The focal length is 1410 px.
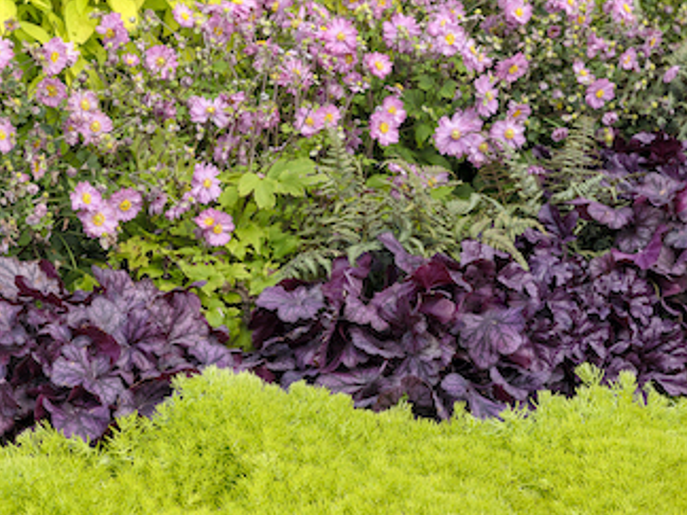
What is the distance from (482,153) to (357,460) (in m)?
1.16

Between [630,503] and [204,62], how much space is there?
1690 millimetres

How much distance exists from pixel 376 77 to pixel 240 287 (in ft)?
2.60

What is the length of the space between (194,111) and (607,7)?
147cm

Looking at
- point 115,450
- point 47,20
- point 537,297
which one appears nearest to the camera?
point 115,450

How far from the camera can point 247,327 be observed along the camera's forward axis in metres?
3.54

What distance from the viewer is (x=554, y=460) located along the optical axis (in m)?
3.12

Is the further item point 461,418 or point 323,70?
point 323,70

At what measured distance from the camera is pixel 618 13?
4235mm

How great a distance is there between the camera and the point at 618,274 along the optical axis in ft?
12.0

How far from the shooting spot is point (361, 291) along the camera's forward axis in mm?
3416

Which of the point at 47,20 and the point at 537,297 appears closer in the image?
the point at 537,297

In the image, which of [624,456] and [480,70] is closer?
[624,456]

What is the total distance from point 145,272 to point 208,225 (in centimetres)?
23

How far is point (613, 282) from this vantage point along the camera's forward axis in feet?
11.9

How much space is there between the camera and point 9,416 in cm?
308

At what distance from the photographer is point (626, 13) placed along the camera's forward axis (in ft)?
13.9

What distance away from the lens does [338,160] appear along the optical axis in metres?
3.77

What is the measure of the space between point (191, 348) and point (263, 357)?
0.21 m

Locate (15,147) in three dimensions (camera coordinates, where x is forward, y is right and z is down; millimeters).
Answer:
(3470, -813, -274)

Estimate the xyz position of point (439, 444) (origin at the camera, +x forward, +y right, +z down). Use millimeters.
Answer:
(3131, 212, 411)

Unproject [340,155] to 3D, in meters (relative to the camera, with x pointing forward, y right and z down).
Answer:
(3.74, -0.01, -0.27)

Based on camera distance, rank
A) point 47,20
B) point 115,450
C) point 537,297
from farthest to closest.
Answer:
point 47,20 > point 537,297 > point 115,450
